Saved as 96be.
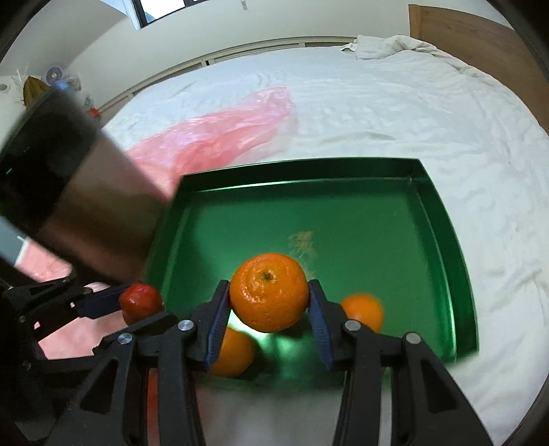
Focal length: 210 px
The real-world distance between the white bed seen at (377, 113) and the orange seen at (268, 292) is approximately 38.4 centimetres.
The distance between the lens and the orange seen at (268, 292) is 9.7 centimetres.
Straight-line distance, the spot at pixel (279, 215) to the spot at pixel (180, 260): 11.9 centimetres.
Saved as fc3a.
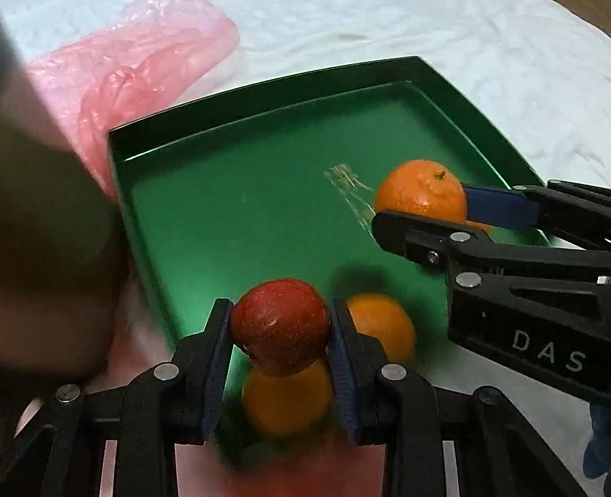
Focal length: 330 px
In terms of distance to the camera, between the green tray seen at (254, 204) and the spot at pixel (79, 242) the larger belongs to the green tray seen at (254, 204).
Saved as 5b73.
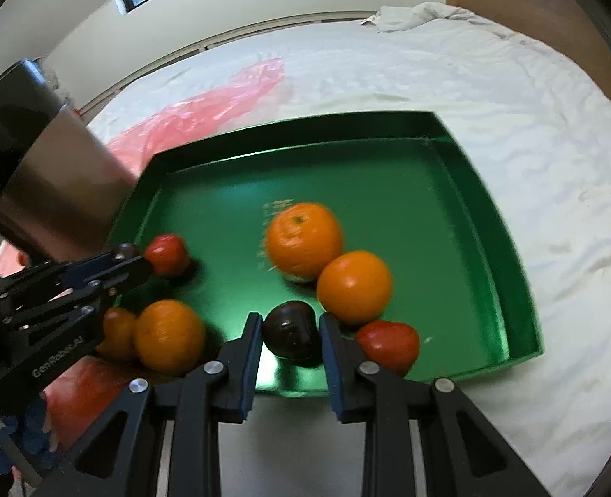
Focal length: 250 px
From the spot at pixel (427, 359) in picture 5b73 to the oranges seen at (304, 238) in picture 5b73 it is 9.6 centimetres.
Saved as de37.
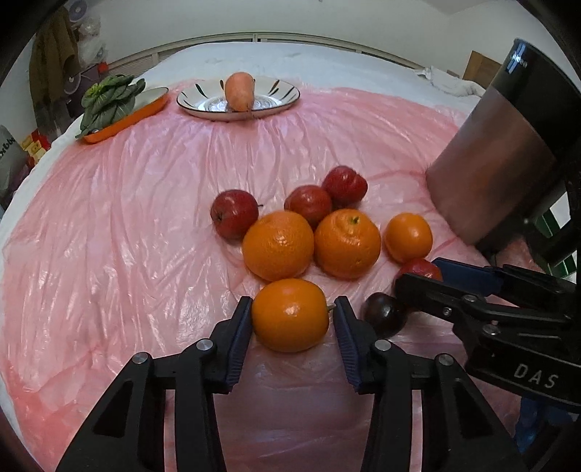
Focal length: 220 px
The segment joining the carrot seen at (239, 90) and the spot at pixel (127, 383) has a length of 29.7 centimetres.
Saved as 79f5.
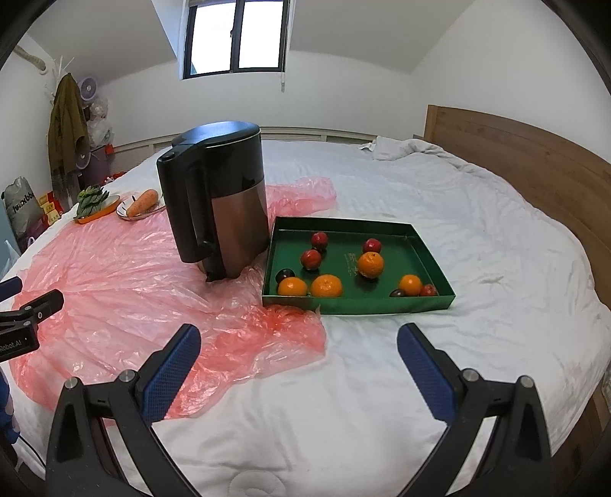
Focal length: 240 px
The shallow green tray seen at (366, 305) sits 31.3 centimetres from the camera.
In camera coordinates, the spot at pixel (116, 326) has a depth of 23.0 centimetres.
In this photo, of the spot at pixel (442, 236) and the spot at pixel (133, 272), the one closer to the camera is the spot at pixel (133, 272).
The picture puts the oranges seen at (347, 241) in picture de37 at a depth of 12.6 centimetres.
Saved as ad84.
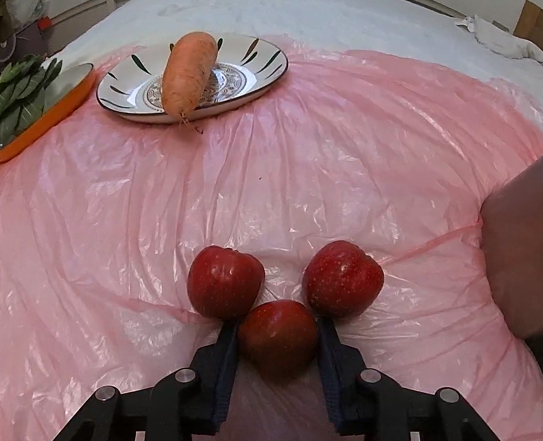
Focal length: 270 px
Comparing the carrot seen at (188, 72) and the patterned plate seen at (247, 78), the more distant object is the patterned plate.
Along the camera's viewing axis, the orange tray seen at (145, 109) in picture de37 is 22.8 centimetres out.
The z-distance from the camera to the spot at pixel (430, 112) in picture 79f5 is 134.1 centimetres.
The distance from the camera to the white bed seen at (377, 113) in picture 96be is 31.0 centimetres.
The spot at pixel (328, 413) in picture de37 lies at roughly 8.7 centimetres from the camera.
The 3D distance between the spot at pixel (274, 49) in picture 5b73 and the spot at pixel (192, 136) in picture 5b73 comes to 54.2 centimetres.
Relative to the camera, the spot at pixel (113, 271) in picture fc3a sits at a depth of 14.8 centimetres.
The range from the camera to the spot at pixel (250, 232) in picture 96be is 22.1 centimetres.
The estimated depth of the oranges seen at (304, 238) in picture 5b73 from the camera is 13.3 centimetres.
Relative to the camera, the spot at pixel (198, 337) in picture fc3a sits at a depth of 9.9 centimetres.
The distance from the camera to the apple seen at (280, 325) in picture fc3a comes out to 10.2 centimetres.
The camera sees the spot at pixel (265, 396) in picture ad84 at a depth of 9.2 centimetres.
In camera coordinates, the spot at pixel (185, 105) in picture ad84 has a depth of 16.6 centimetres.
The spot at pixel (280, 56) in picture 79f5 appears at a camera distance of 150.4 centimetres.
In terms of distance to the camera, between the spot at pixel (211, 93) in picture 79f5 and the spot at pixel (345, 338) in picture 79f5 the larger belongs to the spot at pixel (211, 93) in picture 79f5.
